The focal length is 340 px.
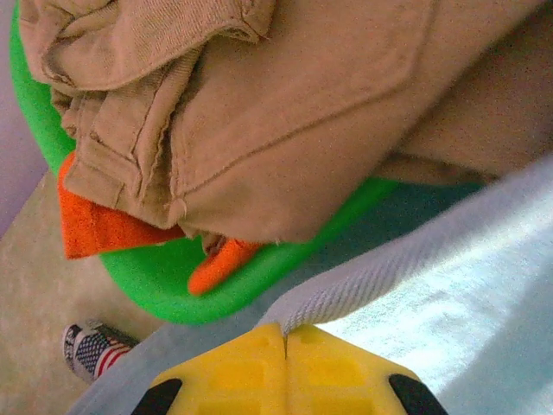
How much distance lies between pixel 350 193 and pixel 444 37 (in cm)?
5.6

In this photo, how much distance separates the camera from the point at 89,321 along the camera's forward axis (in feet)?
1.08

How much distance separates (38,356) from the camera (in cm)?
38.5

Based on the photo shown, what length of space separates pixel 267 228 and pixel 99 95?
13.1 cm

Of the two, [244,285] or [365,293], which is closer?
[365,293]

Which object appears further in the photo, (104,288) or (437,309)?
(104,288)

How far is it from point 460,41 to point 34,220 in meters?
0.45

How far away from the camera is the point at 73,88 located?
183 mm

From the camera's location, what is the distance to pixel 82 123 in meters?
0.19

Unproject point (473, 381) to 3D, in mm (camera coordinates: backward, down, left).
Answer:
(-178, 93, -104)

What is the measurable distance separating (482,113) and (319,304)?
7.5 cm

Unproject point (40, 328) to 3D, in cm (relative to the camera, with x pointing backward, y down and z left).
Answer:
(-38.4, 13.9, 27.6)

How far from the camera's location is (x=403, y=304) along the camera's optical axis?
16.3 cm

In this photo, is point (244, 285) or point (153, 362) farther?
point (153, 362)

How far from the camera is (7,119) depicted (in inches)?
12.47

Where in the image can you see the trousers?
[415,285]

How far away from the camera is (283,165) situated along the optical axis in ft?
0.42

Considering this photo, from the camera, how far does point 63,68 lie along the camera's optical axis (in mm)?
182
